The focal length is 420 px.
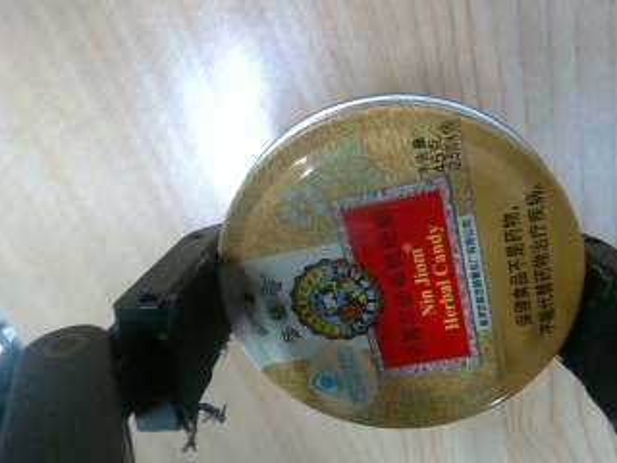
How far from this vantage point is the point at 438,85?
0.114m

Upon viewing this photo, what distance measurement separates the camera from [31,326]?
0.173 metres

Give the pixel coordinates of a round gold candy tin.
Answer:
[400,261]

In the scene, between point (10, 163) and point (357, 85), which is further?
point (10, 163)

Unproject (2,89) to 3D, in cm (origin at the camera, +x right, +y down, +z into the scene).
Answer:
(-9.2, -4.3, 13.4)

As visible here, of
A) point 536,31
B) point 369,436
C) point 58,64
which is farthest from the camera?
point 369,436

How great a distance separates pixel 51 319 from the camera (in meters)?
0.170

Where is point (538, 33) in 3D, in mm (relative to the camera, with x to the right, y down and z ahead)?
(61, -52, 105)

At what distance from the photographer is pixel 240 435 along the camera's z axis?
0.600ft

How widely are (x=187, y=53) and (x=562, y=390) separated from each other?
173 millimetres

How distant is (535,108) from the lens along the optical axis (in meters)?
0.112

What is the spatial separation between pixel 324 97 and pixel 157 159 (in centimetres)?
5.6

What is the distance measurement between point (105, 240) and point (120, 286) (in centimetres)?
1.9

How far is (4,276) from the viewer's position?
0.538 ft

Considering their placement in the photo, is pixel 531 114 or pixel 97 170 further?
pixel 97 170

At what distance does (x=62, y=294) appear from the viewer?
0.537 feet

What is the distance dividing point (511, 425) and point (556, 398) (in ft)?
0.069

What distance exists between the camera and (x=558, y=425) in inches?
6.21
